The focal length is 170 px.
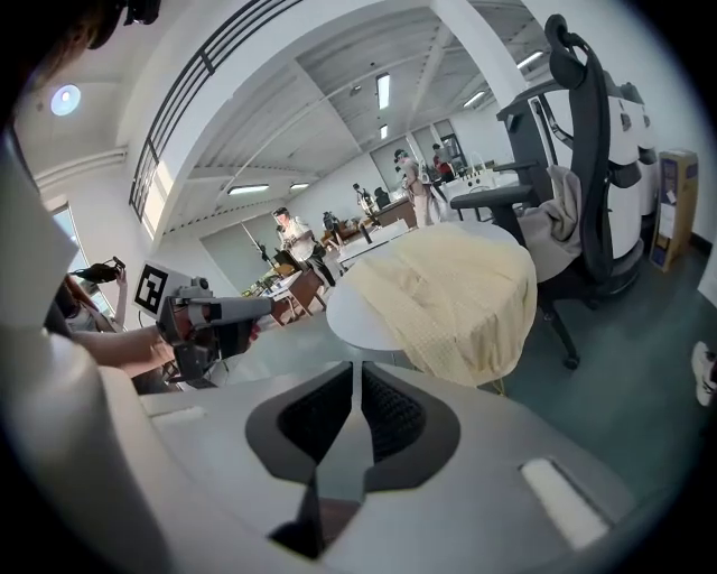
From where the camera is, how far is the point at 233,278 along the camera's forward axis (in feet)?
12.146

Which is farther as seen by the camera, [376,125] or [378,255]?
[376,125]

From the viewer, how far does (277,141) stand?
2.509 meters

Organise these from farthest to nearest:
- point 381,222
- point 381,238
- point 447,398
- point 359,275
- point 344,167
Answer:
point 344,167 → point 381,222 → point 381,238 → point 359,275 → point 447,398

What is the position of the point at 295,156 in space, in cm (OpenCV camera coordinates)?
(-154.5, -300.1, 347.7)

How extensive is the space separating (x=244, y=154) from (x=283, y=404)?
3711 mm

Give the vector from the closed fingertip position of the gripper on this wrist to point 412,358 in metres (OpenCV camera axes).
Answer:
(0.085, 0.060, 0.116)

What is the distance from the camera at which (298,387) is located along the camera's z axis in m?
0.071

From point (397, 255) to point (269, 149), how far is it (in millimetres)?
3738

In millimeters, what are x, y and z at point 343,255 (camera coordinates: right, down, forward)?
(-150, -240, 1675)

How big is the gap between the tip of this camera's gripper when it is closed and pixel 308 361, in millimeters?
1491

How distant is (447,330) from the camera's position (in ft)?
0.713

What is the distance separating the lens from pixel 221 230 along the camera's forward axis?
12.235 ft

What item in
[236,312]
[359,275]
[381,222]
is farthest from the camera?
[381,222]

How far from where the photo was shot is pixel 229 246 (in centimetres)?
384.0

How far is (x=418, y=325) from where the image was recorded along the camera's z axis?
251mm

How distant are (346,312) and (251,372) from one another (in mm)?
1974

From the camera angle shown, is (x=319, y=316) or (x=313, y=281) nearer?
(x=319, y=316)

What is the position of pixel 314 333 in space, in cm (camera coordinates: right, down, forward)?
(-46.7, 57.8, 171.5)

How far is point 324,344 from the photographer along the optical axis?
148.1 centimetres

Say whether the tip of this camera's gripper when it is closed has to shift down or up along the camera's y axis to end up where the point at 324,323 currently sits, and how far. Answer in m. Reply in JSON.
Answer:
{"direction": "down", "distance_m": 0.433}

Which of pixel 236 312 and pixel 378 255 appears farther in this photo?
pixel 378 255

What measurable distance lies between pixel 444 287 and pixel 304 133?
4.006 meters

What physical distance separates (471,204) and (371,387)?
538mm

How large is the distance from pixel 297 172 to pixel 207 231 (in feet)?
9.778

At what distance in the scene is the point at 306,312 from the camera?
204.9 centimetres

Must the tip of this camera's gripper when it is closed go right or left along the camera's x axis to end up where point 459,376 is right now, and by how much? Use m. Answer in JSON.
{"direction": "right", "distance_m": 0.159}
